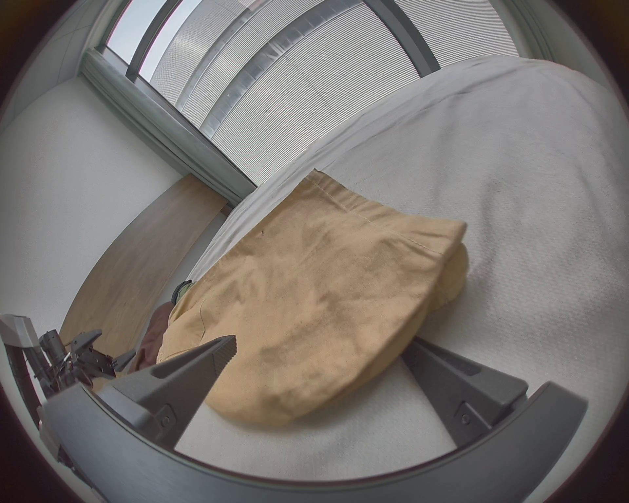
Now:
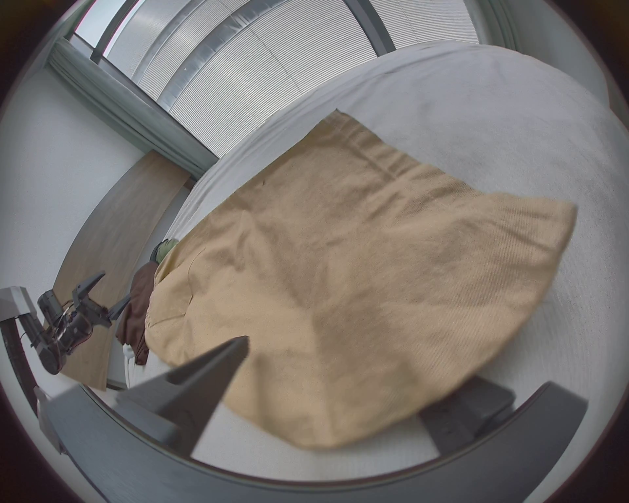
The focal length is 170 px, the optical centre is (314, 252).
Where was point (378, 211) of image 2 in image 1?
moved
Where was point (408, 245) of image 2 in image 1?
moved
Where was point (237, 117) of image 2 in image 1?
[277, 146]
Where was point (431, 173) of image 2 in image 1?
moved
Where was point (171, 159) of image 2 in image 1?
[209, 185]
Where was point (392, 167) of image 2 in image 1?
moved
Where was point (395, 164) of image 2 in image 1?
moved
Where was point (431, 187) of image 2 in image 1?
moved
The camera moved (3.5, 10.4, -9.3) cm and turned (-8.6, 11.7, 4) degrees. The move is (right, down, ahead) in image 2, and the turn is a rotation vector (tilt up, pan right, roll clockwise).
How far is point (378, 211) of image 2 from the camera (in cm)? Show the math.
Match in image 1: it moved, so can't triangulate
Estimated depth ≈ 11.3 cm
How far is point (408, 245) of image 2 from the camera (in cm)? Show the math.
Match in image 1: it moved, so can't triangulate
Estimated depth ≈ 9.0 cm
